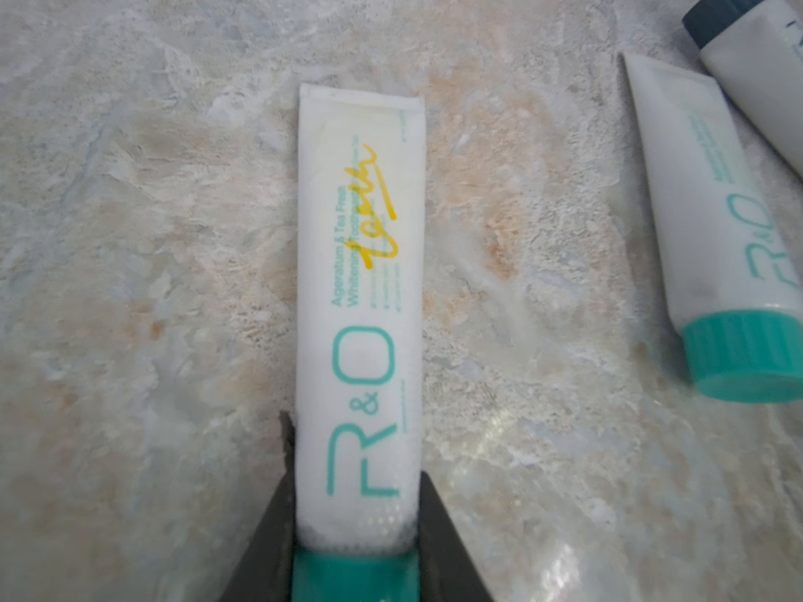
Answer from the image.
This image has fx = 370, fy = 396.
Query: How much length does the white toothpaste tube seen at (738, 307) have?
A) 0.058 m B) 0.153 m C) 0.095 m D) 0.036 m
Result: B) 0.153 m
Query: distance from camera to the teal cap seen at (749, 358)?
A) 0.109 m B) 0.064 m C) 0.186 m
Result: A) 0.109 m
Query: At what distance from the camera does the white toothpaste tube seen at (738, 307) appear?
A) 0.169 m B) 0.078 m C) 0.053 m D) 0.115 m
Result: D) 0.115 m
